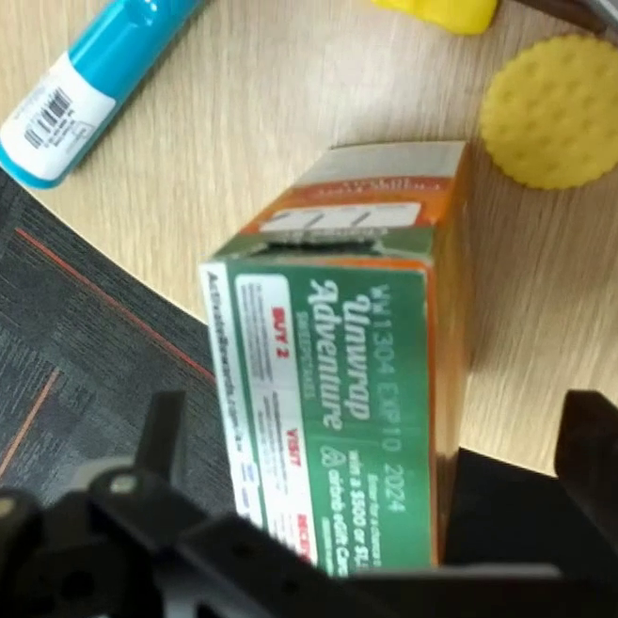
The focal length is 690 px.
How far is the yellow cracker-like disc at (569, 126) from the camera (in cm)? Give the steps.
Actual span ≈ 4.7 cm
Edge pixels: (530, 47), (596, 179)
Apparent span = √((596 - 530)² + (179 - 47)²) = 148 px
Distance = focal length × actual span / apparent span = 690 × 4.7 / 148 = 21.9 cm
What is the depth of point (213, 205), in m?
0.274
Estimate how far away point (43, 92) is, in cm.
24.7
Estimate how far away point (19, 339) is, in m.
1.324
